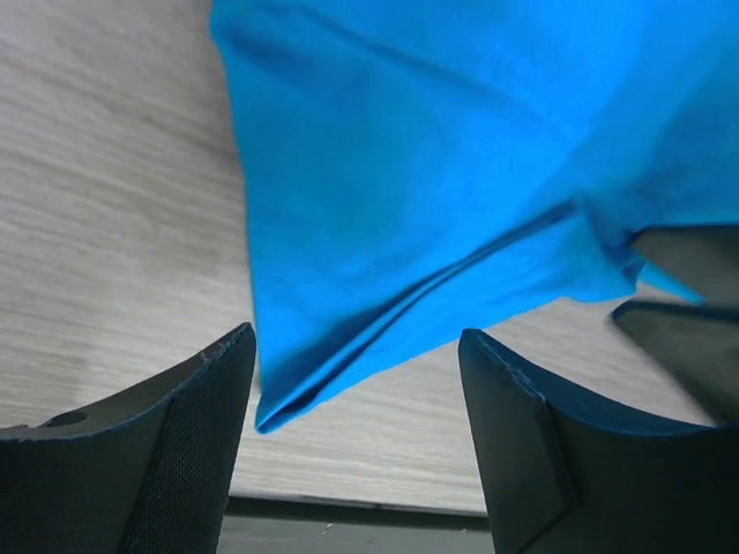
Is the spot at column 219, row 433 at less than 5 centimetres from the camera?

no

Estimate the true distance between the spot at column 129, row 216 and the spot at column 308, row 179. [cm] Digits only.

6.1

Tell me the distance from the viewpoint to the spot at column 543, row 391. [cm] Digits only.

9.0

